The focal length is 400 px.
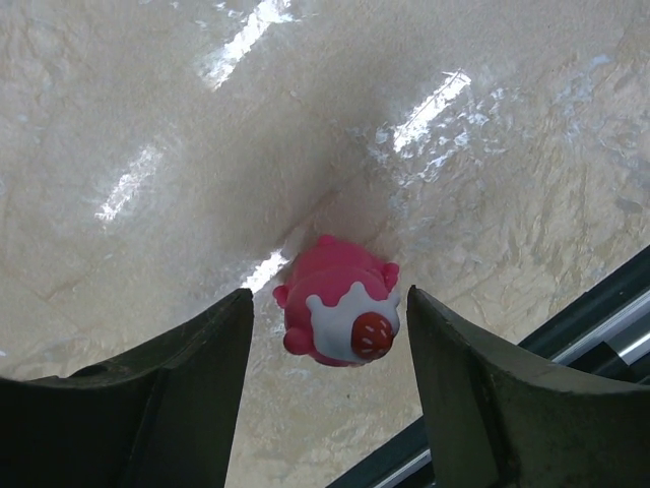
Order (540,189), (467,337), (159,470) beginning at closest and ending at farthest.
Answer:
1. (159,470)
2. (467,337)
3. (540,189)

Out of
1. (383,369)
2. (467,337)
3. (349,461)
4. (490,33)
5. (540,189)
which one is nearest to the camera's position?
(467,337)

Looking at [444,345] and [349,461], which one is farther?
[349,461]

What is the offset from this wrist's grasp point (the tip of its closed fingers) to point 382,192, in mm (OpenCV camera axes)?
(21, -41, 8)

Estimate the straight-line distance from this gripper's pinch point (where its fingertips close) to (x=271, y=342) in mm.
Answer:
51

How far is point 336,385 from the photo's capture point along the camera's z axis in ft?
0.647

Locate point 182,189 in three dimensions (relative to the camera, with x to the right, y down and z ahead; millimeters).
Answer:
(-58, -23, 154)

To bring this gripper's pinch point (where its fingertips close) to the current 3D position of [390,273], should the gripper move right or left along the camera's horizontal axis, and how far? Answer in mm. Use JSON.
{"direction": "right", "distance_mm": 24}

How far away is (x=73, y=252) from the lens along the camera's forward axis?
0.532 ft

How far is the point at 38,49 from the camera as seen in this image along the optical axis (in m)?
0.132

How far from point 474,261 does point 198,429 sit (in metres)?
0.128

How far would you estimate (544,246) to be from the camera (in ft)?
0.559

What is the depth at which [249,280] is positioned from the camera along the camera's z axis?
0.171 meters

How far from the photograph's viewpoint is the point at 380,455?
0.221 m

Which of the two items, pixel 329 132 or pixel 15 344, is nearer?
pixel 329 132

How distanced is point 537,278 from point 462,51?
102mm

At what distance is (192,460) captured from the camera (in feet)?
0.286

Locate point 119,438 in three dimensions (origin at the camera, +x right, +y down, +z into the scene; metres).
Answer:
(-0.032, 0.028, 0.058)

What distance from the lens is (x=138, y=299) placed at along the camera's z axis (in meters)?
0.172

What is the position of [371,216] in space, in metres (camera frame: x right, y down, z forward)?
(0.015, -0.014, 0.161)

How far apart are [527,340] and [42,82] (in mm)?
226

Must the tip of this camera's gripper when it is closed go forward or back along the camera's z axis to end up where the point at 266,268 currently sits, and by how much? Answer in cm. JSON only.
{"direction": "forward", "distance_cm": 2.0}

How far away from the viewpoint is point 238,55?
0.135 m

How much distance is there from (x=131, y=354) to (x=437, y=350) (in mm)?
76

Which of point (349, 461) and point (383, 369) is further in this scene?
point (349, 461)

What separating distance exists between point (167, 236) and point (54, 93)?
0.204 feet

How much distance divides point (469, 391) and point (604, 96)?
129 mm
